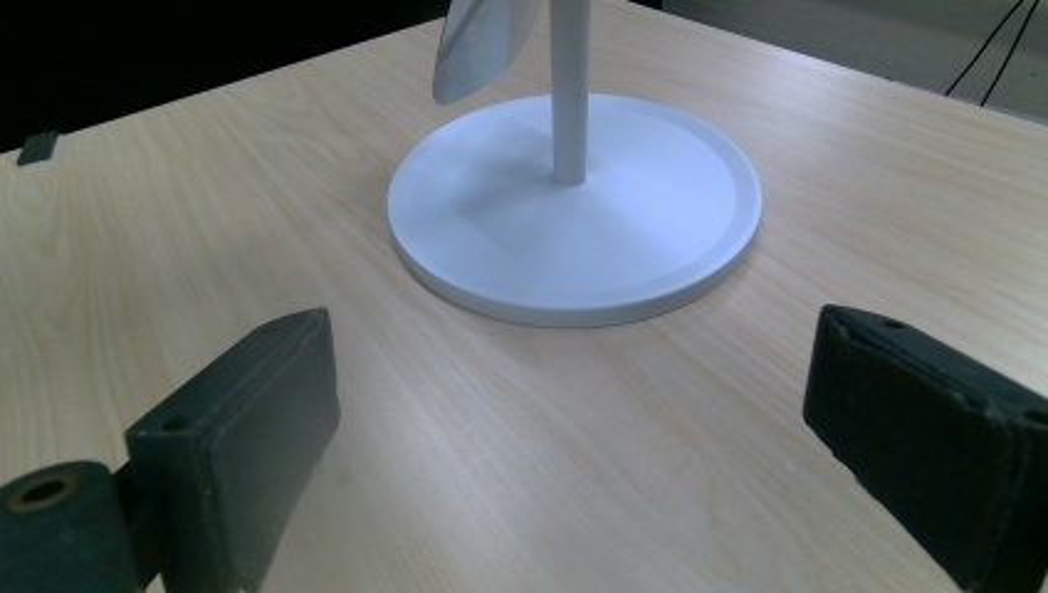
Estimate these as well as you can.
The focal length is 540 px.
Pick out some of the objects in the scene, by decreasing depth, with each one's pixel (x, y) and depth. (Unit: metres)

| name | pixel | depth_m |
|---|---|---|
| small black clip | [40, 147] | 0.405 |
| white round-base stand | [666, 206] | 0.285 |

